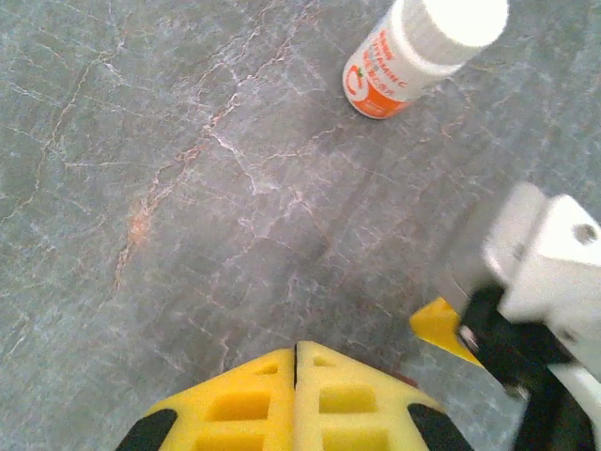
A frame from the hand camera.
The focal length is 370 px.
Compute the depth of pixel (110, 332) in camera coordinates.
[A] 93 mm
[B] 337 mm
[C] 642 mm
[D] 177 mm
[D] 177 mm

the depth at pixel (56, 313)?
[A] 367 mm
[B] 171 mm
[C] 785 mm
[B] 171 mm

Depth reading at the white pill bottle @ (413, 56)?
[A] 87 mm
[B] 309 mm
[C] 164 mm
[C] 164 mm

